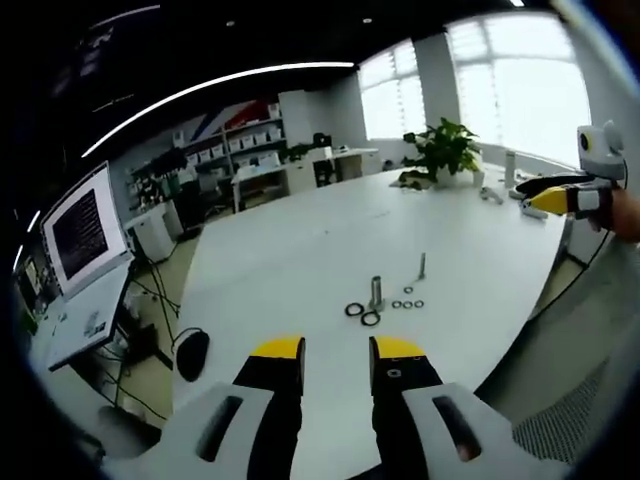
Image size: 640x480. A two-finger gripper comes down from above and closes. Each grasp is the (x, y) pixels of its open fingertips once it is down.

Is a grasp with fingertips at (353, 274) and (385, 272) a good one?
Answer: No

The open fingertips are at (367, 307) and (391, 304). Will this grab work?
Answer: No

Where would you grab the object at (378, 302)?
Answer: [[365, 284], [388, 303]]

